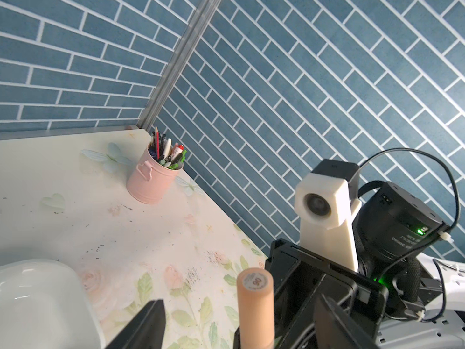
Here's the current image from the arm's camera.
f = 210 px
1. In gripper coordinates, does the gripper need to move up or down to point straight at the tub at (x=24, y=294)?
Move down.
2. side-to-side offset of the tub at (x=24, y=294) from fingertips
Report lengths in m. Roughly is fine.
0.29 meters left, approximately.
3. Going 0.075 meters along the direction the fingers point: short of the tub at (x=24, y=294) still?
Yes
